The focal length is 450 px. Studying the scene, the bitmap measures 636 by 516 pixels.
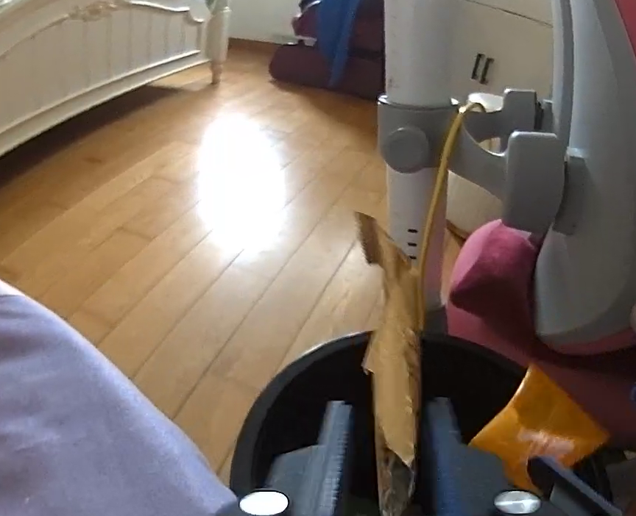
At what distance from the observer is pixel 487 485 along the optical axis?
7.7cm

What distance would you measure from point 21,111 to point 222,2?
1274 mm

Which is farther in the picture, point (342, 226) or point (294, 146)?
point (294, 146)

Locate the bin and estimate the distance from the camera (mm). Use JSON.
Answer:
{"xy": [260, 430], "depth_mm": 274}

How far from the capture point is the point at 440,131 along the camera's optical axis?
1.469 ft

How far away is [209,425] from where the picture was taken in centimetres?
74.3

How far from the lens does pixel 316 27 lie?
7.323 ft

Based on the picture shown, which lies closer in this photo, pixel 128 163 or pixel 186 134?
pixel 128 163

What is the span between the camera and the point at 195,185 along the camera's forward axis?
1.41 metres

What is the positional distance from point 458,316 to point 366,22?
2100mm

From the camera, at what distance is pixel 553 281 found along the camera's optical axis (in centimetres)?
41.0

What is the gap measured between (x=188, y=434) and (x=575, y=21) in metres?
0.79

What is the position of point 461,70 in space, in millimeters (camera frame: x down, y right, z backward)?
(-936, 669, -2021)

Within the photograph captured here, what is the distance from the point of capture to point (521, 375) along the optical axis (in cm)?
33.3

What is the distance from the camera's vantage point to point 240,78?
2.48 m

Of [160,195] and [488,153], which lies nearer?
[488,153]

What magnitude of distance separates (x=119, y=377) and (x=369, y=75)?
7.719 feet

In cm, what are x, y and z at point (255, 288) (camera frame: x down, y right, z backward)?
(6.9, -14.7, -105.2)
